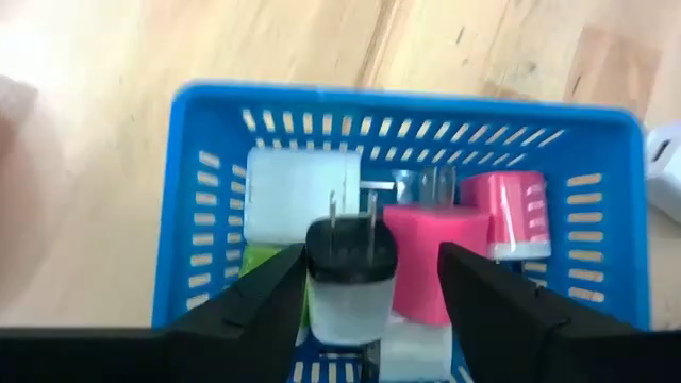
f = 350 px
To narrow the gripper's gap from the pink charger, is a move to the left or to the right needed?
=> right
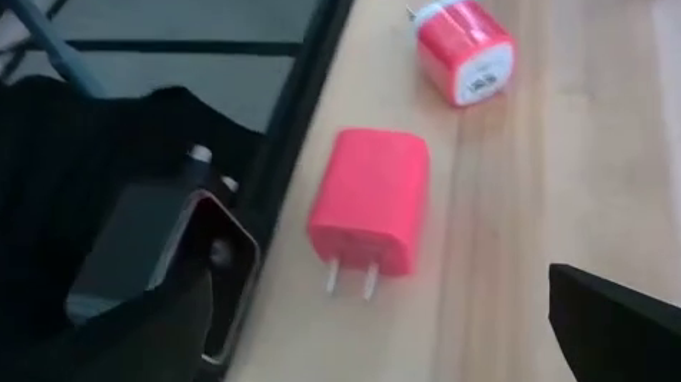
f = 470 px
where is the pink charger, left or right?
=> right
